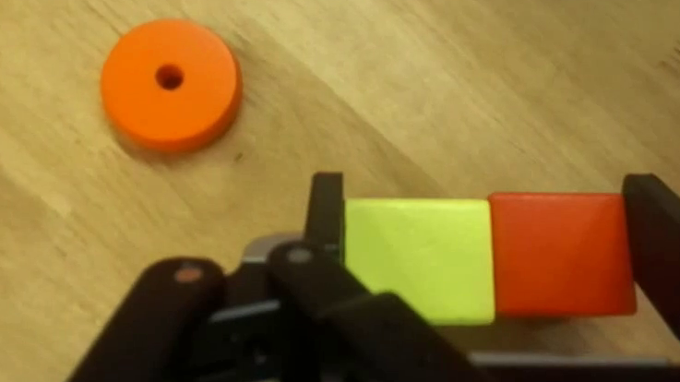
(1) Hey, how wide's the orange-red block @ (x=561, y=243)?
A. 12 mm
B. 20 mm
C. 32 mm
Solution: C.
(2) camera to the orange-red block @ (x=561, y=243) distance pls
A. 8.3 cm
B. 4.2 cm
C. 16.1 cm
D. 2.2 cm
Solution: C.
